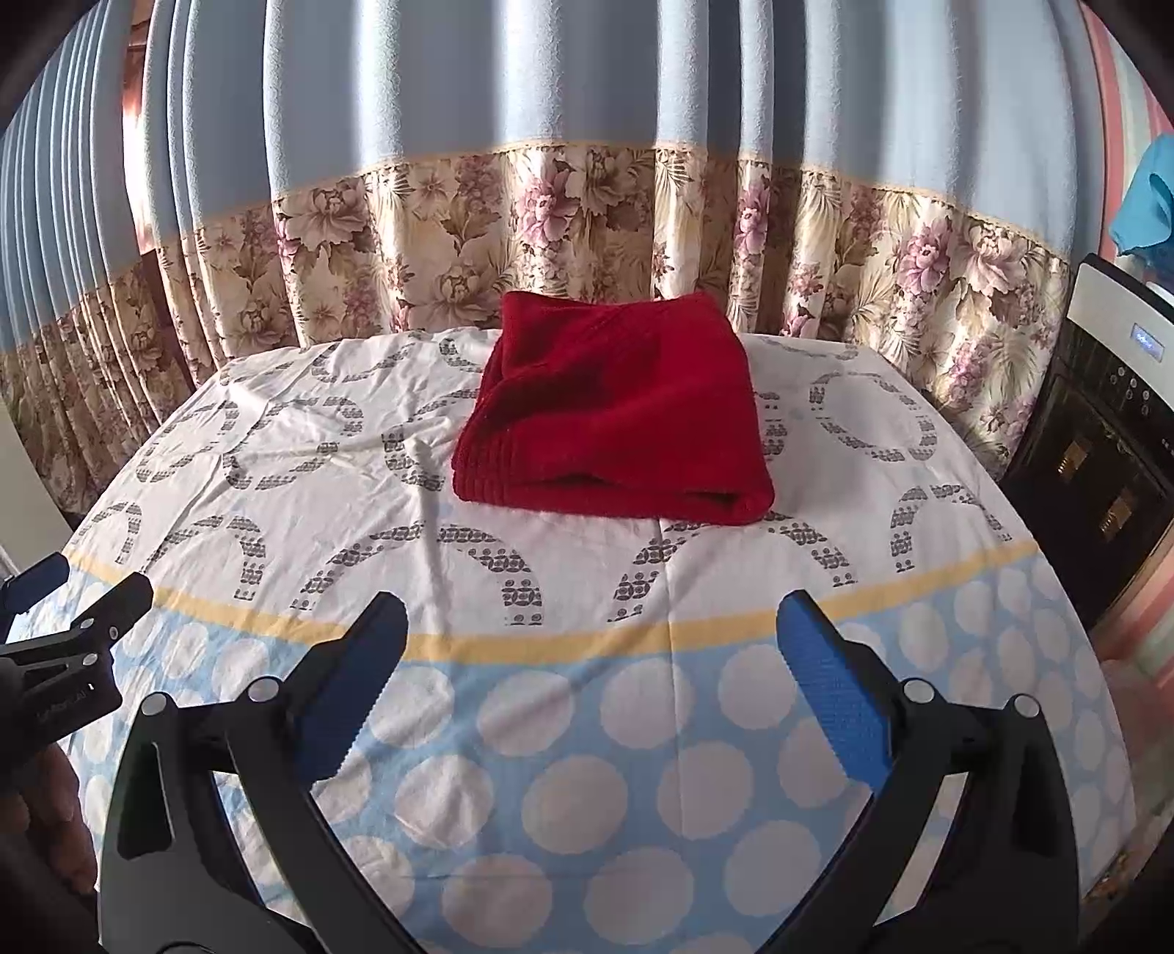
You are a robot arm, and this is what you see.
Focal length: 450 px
Could a parallel gripper set to 4 inches close around the red knit garment seen at x=613, y=419? Reply YES or NO.

NO

